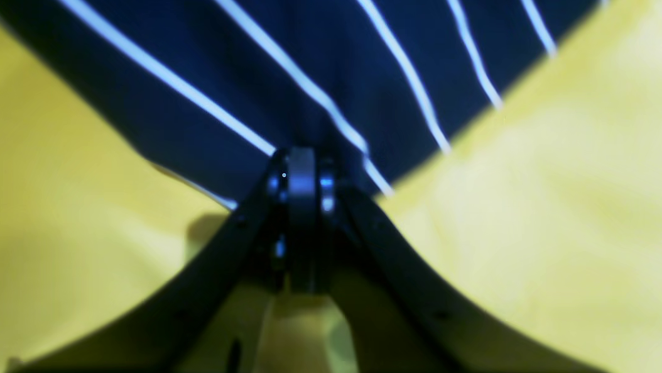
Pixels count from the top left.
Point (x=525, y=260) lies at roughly 6.2 in from the camera.
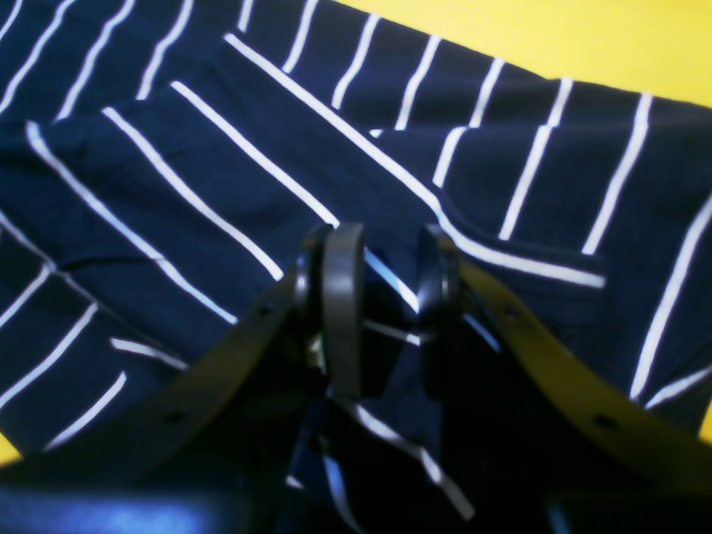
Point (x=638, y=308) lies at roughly 4.6 in from the camera.
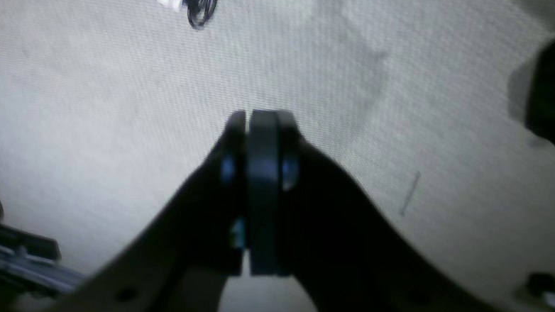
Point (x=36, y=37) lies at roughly 27.2 in from the camera.
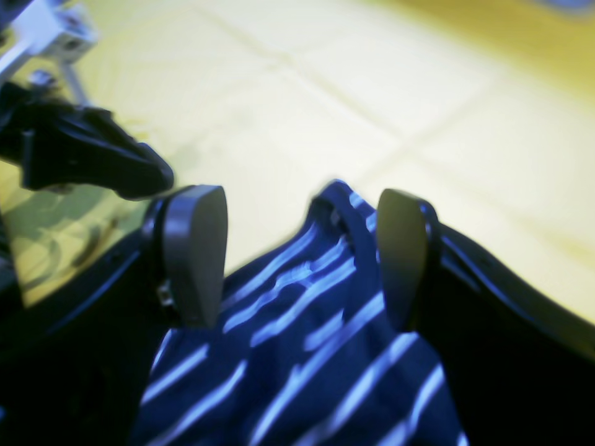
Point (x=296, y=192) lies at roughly 12.5 in from the camera.
